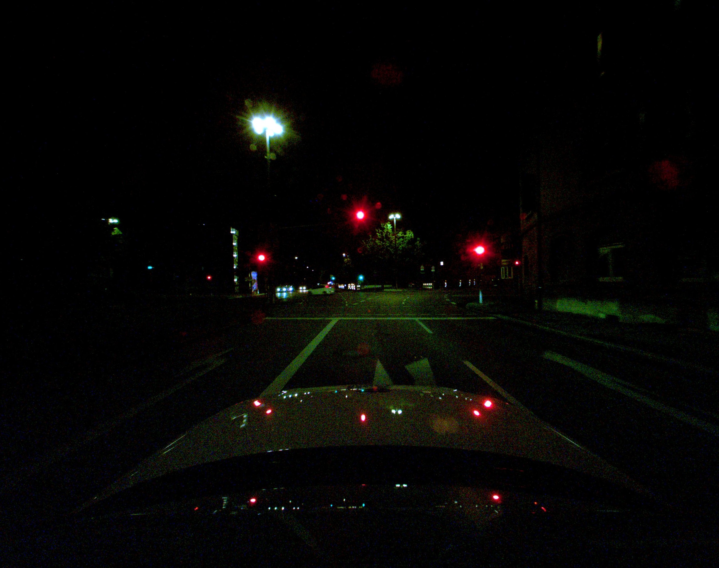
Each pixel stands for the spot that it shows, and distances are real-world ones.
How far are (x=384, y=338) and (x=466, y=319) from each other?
4.87 metres

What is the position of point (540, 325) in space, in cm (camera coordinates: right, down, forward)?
(544, 130, 830)

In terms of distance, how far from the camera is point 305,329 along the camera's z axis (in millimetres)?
8942

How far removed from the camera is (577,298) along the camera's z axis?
983 cm

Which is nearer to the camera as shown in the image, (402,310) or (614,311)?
(614,311)

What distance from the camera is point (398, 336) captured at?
7.65 meters

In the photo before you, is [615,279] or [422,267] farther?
[422,267]

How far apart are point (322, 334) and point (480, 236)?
12674 mm

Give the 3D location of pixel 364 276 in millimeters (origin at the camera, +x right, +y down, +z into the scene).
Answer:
(-97, -1508, 66831)

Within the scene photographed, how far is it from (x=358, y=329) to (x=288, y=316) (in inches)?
206

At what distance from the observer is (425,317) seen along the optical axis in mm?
11555

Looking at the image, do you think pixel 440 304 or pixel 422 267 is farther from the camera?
pixel 422 267

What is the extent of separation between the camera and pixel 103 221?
19.4m

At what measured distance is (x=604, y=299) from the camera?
8.74 meters

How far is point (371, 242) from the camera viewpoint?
4847 centimetres

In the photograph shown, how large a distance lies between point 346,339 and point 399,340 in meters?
1.48

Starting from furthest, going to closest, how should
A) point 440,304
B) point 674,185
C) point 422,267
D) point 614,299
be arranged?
point 422,267 > point 440,304 > point 614,299 > point 674,185

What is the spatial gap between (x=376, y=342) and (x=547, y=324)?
219 inches

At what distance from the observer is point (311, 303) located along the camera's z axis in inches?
838

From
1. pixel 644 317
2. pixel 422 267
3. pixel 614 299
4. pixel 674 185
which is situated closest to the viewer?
pixel 674 185

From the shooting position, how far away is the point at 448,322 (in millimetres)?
10071

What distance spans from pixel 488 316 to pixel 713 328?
5861 millimetres

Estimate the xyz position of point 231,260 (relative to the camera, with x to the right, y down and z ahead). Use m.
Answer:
(-36.80, -6.12, 74.46)
